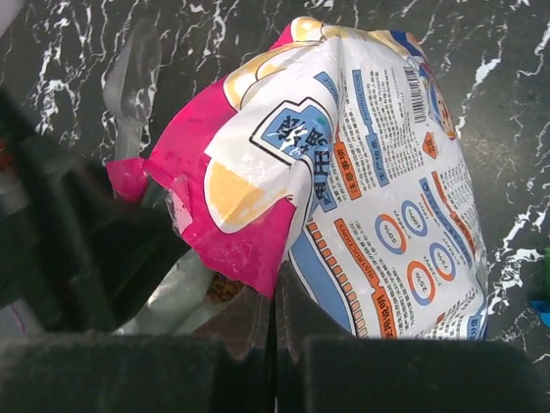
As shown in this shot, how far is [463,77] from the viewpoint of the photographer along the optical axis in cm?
39.3

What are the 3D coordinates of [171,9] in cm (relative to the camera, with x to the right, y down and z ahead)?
(-12.2, -23.2, 45.8)

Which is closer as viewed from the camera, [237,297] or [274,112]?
[237,297]

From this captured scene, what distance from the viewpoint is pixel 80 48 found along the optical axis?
495 millimetres

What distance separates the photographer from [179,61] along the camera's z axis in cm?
46.5

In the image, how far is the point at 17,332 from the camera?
59.1 cm

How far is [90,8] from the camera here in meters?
0.484

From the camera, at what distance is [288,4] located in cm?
42.4

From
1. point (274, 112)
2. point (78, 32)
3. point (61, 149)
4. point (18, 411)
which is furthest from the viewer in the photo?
point (78, 32)

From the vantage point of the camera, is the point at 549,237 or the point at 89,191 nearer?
the point at 89,191

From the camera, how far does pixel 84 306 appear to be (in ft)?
0.544

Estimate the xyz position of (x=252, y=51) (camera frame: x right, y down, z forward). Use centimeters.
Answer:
(-2.6, -17.6, 44.2)

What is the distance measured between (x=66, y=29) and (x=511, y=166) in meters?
0.553

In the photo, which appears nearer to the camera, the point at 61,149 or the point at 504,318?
the point at 61,149

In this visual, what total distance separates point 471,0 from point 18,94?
56.9cm

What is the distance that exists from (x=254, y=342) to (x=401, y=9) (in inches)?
16.50

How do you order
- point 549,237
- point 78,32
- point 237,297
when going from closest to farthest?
1. point 237,297
2. point 549,237
3. point 78,32

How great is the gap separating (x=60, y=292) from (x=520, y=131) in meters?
0.423

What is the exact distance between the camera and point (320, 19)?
0.419m

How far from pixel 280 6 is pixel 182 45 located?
4.89 inches

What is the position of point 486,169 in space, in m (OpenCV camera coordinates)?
(0.222, -0.039, 0.399)

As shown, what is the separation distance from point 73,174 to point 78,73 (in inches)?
17.32

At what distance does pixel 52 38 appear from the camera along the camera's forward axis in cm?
50.3
